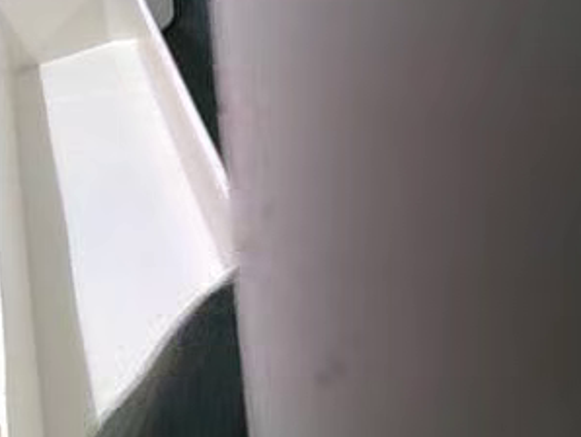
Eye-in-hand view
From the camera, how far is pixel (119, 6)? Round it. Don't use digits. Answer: Thirty-three centimetres.
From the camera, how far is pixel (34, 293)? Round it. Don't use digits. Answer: Twenty-one centimetres.
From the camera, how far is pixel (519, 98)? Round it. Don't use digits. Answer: Four centimetres.
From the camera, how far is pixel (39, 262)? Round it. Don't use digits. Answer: Twenty-two centimetres.
